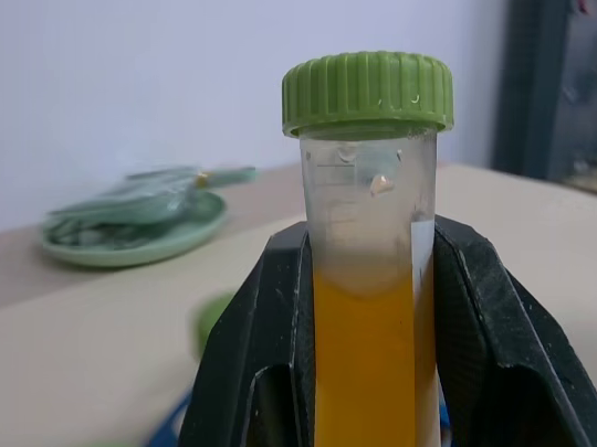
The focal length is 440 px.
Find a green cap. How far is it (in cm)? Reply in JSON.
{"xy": [366, 87], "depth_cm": 7.2}
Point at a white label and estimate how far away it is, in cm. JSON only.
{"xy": [422, 229], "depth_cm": 8.0}
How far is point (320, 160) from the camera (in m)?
0.082
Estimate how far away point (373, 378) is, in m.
0.081
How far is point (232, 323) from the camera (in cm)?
6.5
